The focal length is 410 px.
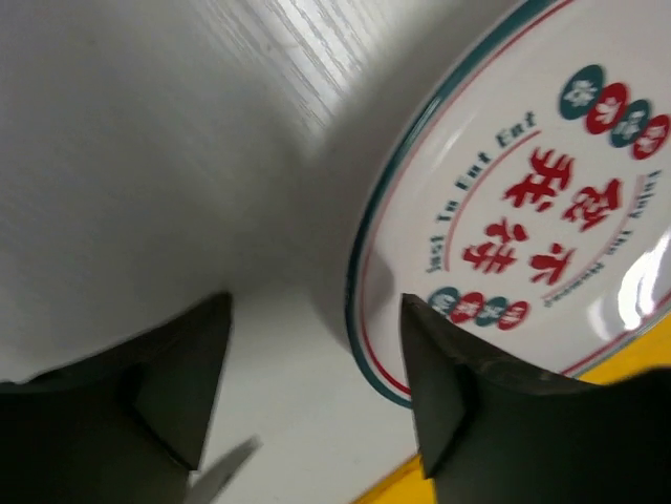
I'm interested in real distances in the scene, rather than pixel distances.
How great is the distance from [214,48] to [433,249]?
0.106 metres

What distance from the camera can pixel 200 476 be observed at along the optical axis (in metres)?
0.210

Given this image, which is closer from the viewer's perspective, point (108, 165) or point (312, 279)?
point (108, 165)

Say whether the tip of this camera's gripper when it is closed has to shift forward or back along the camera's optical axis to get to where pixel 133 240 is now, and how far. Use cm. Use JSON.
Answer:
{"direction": "back", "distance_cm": 2.0}

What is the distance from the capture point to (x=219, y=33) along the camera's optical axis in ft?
0.346

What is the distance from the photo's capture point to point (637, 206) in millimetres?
196

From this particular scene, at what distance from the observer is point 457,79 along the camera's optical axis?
124 mm

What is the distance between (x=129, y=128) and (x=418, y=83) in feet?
0.286

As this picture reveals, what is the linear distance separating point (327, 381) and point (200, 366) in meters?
0.094

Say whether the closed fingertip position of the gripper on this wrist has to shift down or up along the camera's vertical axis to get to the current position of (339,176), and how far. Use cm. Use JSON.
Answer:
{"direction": "up", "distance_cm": 4.3}

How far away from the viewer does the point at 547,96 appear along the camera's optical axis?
0.143 m

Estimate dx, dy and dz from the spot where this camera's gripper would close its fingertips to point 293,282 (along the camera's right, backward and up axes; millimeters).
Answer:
(-8, -9, 6)

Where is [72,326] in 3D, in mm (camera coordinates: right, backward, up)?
(-87, -139, -24)

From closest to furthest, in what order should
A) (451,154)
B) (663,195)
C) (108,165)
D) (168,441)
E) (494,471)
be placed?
(494,471), (168,441), (108,165), (451,154), (663,195)

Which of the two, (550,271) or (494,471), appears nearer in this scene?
(494,471)

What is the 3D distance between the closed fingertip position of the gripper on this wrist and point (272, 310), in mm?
22

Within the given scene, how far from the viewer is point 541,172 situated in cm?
16.1

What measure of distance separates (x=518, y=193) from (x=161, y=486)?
0.155 m

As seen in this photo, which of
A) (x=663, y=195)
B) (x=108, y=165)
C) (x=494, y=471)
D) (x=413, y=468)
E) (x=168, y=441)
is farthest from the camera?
(x=413, y=468)

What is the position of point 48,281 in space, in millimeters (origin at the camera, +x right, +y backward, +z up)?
(-88, -128, -8)

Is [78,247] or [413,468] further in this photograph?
[413,468]

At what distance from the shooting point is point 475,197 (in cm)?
15.8

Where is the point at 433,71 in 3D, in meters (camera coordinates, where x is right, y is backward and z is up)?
(0.033, -0.129, 0.058)

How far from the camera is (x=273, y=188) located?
0.134 metres

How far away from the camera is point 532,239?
18.1 centimetres

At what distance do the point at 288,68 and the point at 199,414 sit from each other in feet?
0.332
